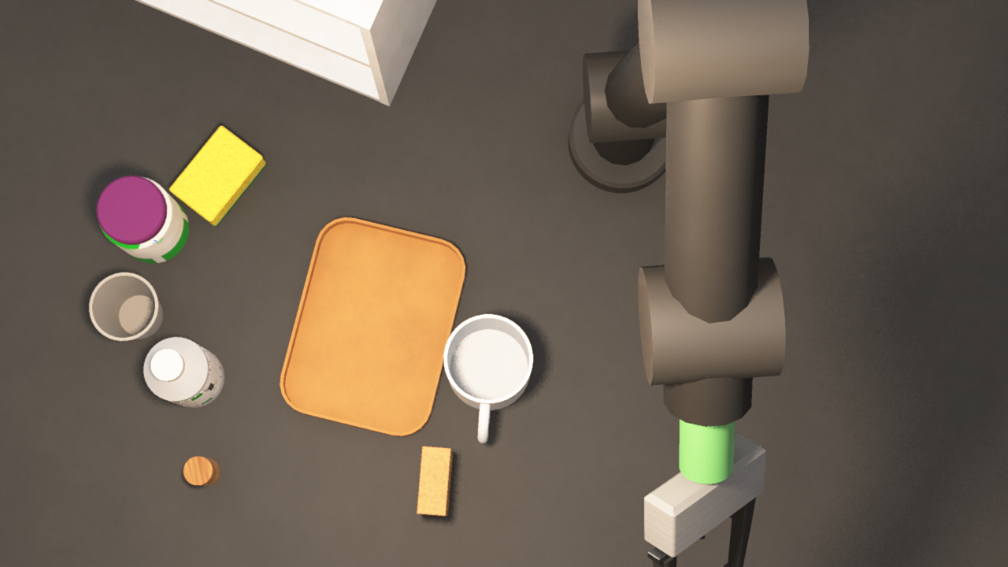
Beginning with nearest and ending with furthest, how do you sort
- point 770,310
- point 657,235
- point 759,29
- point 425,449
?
point 759,29
point 770,310
point 425,449
point 657,235

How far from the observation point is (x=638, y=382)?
5.583 feet

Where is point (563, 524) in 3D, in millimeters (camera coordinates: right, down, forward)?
(61, 246, 1681)

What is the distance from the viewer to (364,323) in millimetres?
1706

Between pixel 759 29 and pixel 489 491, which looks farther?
pixel 489 491

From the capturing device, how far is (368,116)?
174.1 centimetres

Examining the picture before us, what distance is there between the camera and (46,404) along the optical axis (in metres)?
1.696

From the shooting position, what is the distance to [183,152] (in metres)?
1.734

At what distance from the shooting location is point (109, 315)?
1678 millimetres

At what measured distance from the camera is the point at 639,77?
1.212 m

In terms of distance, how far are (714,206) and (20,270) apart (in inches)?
36.06

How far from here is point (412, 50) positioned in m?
1.738

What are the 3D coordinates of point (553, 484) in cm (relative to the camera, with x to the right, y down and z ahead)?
(5.0, 20.6, 168.6)

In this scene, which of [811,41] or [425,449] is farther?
[811,41]

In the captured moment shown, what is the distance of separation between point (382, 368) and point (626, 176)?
1.052 feet

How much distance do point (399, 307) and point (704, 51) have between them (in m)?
0.785

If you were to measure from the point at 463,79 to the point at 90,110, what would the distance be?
1.300ft
